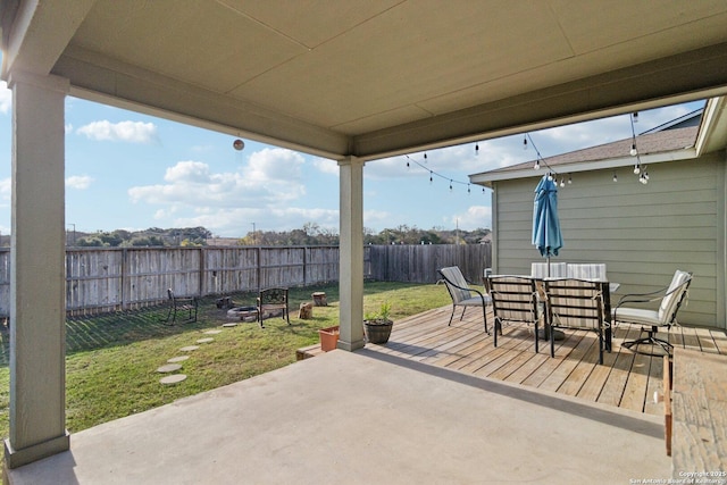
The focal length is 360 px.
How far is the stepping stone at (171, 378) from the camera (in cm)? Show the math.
Edge pixels: (159, 381), (186, 377)
Actual size ≈ 30.1 cm
Size in the image = sqrt((186 - 159)^2 + (381 - 377)^2) = 27 px
Distance = focal length * actual size / size in the image = 360 * 30.1 / 27 = 401.3 cm
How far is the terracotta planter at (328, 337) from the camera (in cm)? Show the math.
Edge pixels: (328, 327), (328, 351)
Actual size ≈ 30.4 cm
Size in the image = 351 - 327 = 24 px
Distance = focal length * actual size / size in the image = 360 * 30.4 / 24 = 456.0 cm
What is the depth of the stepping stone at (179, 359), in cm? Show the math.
Edge pixels: (166, 361), (189, 357)
Actual size ≈ 29.6 cm
Size in the image = sqrt((189 - 166)^2 + (361 - 357)^2) = 23 px
Distance = focal length * actual size / size in the image = 360 * 29.6 / 23 = 463.3 cm
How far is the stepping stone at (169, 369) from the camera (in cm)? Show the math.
Edge pixels: (156, 369), (182, 366)
Actual size ≈ 30.5 cm
Size in the image = sqrt((182 - 156)^2 + (369 - 366)^2) = 26 px
Distance = focal length * actual size / size in the image = 360 * 30.5 / 26 = 422.3 cm
